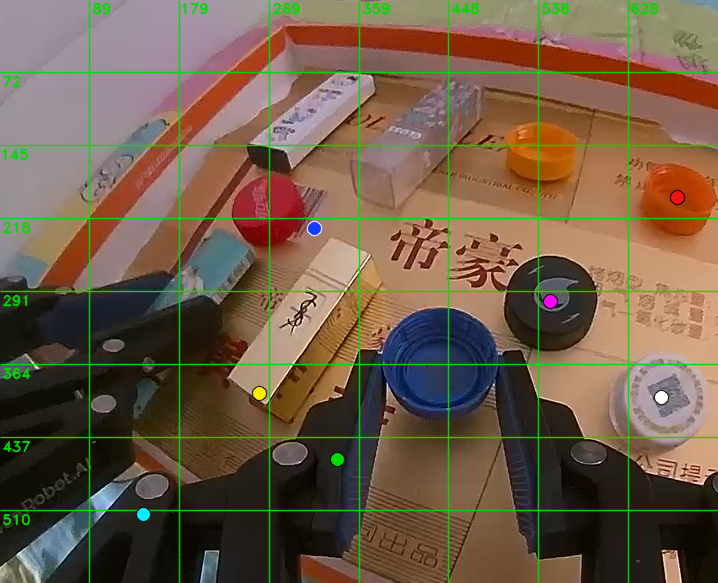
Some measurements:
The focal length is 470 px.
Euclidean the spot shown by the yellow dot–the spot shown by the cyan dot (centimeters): 7.3
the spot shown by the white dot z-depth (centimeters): 11.0
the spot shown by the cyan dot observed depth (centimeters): 6.5
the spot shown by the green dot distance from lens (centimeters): 8.2
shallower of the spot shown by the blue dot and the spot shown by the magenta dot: spot shown by the magenta dot
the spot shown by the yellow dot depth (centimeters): 13.8
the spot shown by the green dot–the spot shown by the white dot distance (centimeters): 9.3
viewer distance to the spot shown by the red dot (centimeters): 14.9
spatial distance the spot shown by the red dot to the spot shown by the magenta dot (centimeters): 7.7
